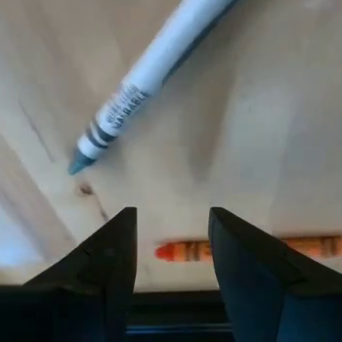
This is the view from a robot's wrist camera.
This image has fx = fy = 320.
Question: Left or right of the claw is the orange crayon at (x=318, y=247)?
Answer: Right

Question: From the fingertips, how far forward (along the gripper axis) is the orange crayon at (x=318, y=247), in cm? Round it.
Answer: About 2 centimeters

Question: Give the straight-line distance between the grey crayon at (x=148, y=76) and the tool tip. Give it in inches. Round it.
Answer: About 2 inches

